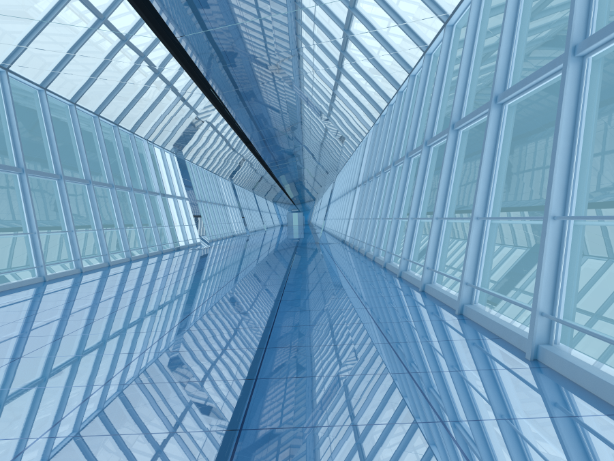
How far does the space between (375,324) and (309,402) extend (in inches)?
96.2

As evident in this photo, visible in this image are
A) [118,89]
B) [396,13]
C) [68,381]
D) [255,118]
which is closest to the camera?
[68,381]

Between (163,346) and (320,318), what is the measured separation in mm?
1758

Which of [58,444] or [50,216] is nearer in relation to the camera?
[58,444]

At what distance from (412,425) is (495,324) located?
2443 millimetres

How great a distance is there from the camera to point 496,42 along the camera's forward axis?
98.2 feet

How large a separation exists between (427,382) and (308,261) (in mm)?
11100

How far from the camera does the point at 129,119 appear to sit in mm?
18181

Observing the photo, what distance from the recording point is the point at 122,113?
16.9m

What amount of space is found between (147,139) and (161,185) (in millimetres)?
17801

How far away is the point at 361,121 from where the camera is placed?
20839 mm

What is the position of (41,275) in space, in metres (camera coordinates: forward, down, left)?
(12.52, 0.85, 5.39)

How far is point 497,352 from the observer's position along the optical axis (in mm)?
4769

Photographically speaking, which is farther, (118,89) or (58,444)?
(118,89)

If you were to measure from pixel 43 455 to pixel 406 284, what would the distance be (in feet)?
22.4

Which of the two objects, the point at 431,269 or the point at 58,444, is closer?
the point at 58,444

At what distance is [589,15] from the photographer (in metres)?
4.47

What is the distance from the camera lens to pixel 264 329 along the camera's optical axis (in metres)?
6.13

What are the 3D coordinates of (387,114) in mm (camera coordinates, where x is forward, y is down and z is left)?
(18444, -3589, -2599)

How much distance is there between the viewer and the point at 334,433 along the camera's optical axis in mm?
3240

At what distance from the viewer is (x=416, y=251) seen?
65.0 ft

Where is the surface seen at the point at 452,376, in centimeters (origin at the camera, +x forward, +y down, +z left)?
(417, 88, -92)

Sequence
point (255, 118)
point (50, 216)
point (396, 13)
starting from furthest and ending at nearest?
point (50, 216) > point (255, 118) > point (396, 13)
